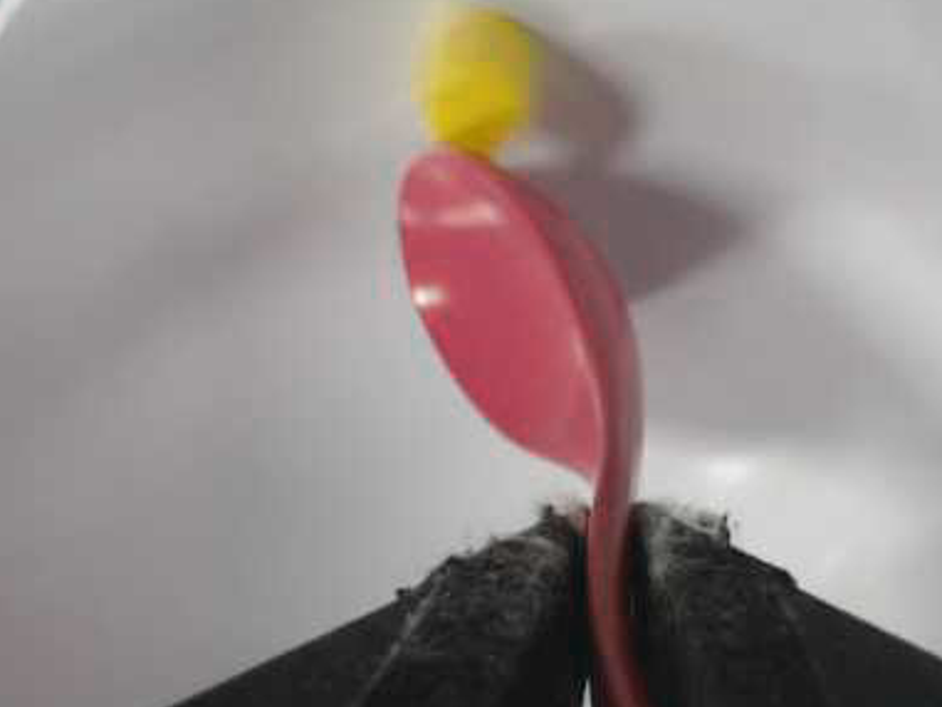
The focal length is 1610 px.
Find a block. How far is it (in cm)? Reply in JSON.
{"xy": [478, 80], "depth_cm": 22.0}
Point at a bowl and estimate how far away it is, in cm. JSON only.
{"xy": [896, 236], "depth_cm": 21.1}
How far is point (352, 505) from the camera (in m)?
0.237
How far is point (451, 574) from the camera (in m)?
0.129
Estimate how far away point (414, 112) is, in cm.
22.9
